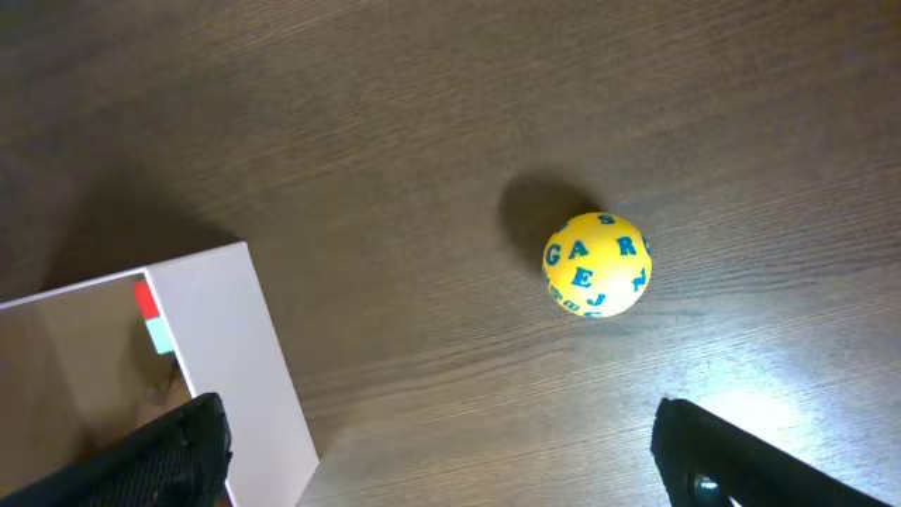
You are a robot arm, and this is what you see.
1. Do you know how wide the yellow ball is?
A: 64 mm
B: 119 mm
A
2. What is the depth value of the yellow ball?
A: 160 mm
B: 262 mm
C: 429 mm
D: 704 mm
B
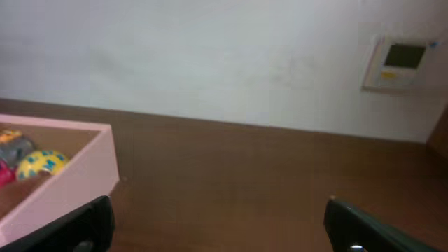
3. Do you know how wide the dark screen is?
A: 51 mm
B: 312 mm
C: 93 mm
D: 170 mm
A
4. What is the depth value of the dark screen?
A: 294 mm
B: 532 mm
B
